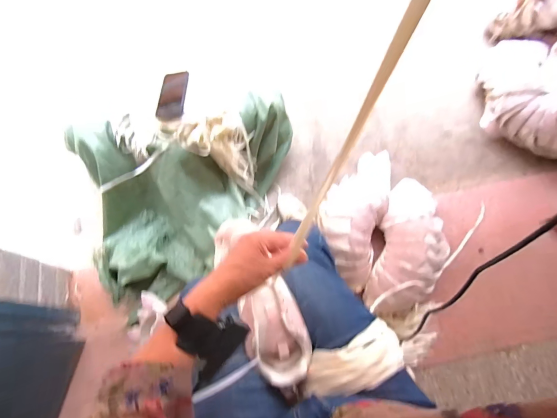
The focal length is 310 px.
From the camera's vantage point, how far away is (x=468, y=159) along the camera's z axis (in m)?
1.177

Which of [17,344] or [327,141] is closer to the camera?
[17,344]

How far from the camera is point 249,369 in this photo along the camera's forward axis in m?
0.471

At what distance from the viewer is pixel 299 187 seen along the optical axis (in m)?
1.147

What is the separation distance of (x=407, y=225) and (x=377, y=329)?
0.464 meters

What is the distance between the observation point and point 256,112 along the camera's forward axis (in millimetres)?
944

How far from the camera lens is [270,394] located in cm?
47.7

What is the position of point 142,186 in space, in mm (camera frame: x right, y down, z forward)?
(-444, -74, 1000)

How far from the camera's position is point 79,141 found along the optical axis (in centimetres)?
91.7

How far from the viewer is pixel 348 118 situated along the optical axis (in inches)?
49.93

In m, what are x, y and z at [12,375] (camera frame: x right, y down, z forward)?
(-0.593, 0.372, 0.682)

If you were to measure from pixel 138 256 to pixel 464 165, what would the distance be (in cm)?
120.2

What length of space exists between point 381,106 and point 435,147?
0.274m

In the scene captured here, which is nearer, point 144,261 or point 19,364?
point 19,364

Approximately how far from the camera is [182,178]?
915 millimetres

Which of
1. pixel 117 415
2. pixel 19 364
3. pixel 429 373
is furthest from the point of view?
pixel 429 373

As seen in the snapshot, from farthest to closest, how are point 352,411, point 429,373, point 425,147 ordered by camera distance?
point 425,147 → point 429,373 → point 352,411

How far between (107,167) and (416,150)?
1122 millimetres

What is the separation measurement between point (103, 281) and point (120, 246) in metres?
0.124

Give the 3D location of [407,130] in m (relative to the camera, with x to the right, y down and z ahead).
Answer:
(0.525, -0.321, 1.245)

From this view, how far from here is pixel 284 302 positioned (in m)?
0.505

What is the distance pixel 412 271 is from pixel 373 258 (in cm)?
14.6

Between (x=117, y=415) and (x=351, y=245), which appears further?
(x=351, y=245)
